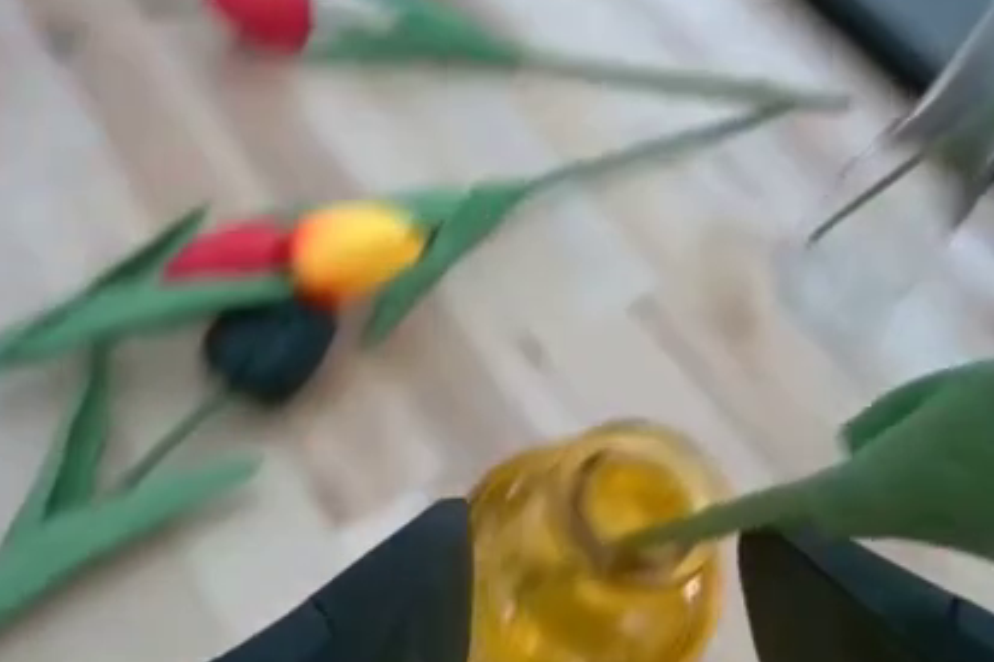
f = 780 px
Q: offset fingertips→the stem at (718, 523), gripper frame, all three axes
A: Right by 0.015 metres, then up by 0.002 metres, then back by 0.001 metres.
